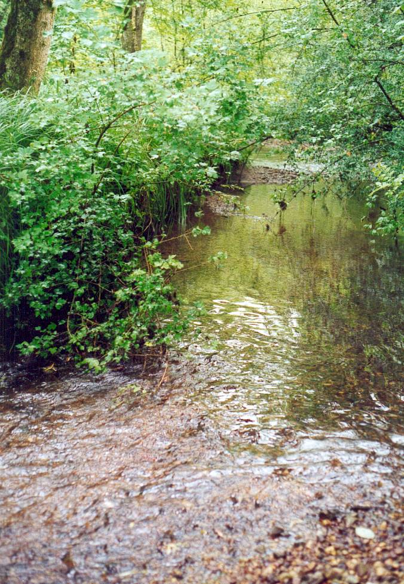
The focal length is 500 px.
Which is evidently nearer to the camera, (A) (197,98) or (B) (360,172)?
(A) (197,98)

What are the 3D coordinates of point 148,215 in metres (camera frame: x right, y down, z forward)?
(-0.81, -1.16, 7.57)

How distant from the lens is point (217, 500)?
2771 millimetres

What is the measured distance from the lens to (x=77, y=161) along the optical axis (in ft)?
13.4

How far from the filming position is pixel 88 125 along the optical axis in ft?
15.3

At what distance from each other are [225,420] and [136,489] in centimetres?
92

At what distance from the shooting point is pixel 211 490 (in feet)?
9.37

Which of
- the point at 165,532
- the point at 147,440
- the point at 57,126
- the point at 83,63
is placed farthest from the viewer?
the point at 83,63

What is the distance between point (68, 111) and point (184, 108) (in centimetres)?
131

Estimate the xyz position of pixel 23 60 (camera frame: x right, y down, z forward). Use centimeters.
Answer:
(-205, -266, 571)

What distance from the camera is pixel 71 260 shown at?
4629 mm

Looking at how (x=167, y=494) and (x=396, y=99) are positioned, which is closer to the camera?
(x=167, y=494)

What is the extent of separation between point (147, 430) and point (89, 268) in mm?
1704

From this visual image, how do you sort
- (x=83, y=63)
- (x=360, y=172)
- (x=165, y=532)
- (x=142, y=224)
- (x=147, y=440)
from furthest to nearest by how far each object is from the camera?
(x=83, y=63), (x=360, y=172), (x=142, y=224), (x=147, y=440), (x=165, y=532)

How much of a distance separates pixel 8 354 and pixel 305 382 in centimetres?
267

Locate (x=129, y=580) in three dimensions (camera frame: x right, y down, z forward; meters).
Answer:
(-0.33, 1.31, 2.27)

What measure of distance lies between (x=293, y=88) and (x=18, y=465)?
7321mm

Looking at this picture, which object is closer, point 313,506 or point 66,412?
point 313,506

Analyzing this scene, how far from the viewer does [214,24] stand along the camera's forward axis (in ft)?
30.7

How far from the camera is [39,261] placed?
14.4ft

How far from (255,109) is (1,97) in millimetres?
2983

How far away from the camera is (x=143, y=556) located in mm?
2400

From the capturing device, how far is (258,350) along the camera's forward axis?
4.76 m
